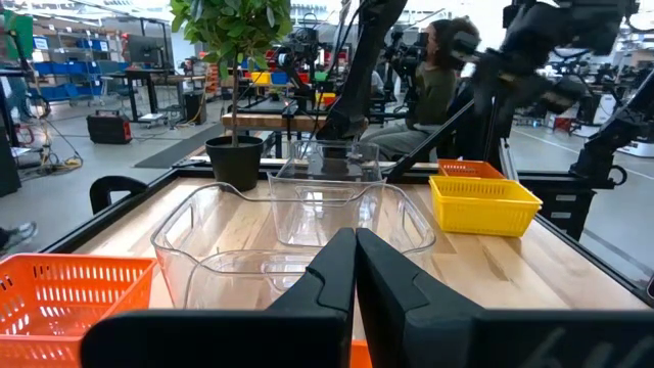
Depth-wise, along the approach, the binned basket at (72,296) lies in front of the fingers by 0.198 meters.
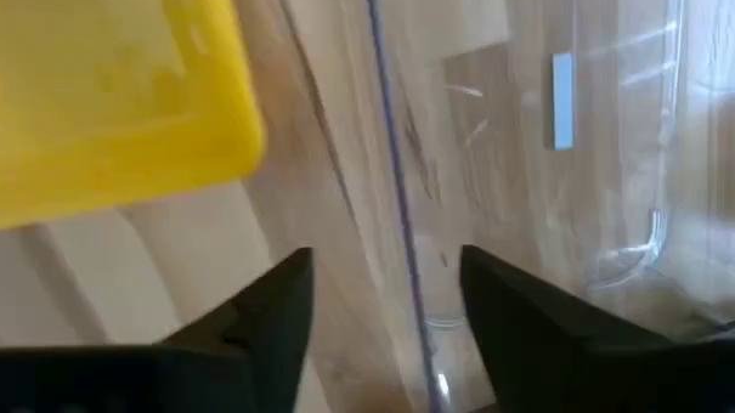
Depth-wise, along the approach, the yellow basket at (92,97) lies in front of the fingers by 0.072 meters.
